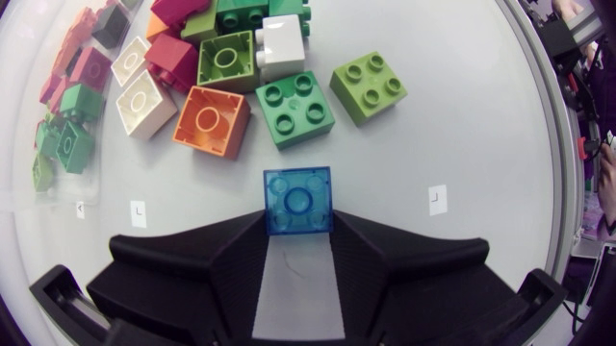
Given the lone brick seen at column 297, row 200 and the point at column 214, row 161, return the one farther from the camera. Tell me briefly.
The point at column 214, row 161, by depth.
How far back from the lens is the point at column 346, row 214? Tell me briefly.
Roughly 3.5 in.
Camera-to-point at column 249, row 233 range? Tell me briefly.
Somewhere near 2.8 in.
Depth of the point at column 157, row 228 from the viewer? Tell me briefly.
Estimated at 4.5 in.
